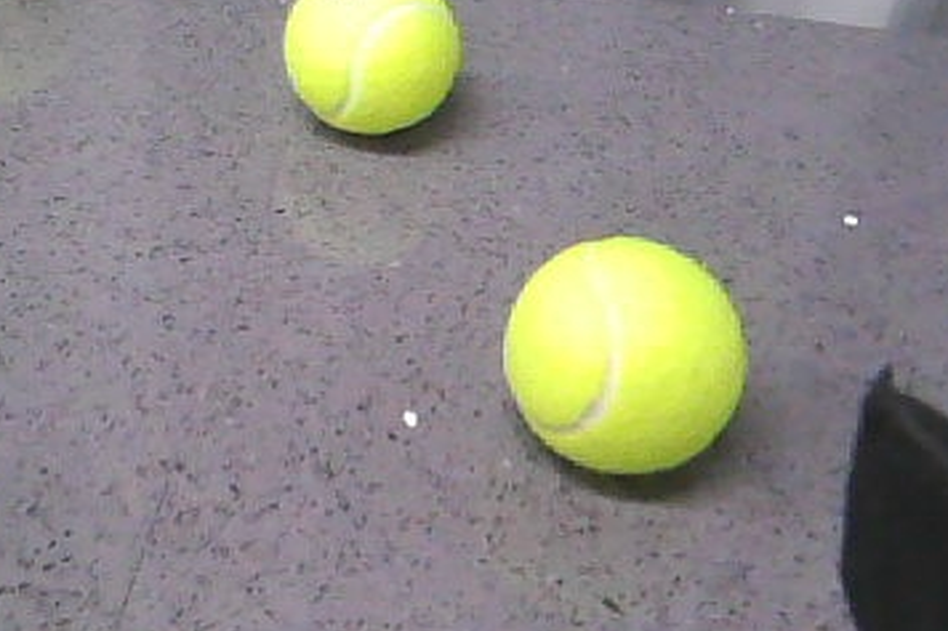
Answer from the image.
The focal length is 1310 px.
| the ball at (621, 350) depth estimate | 35 cm. |
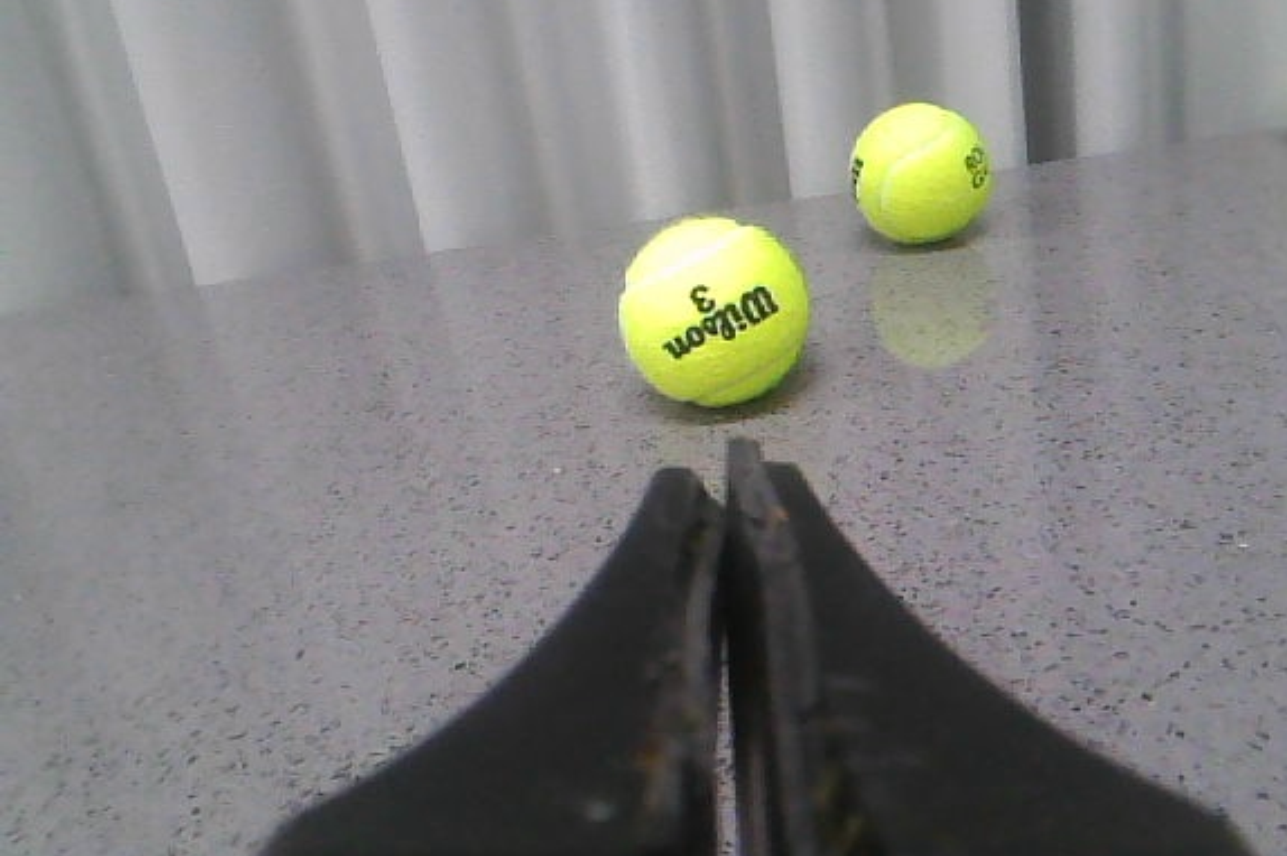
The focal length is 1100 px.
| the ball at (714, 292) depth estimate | 37 cm. |
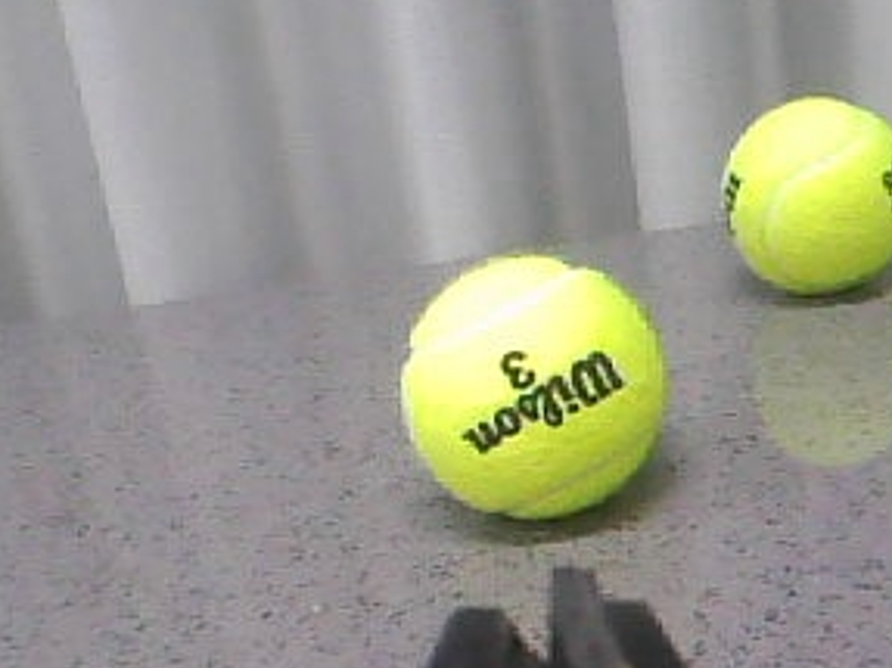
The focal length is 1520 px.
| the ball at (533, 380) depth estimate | 37 cm. |
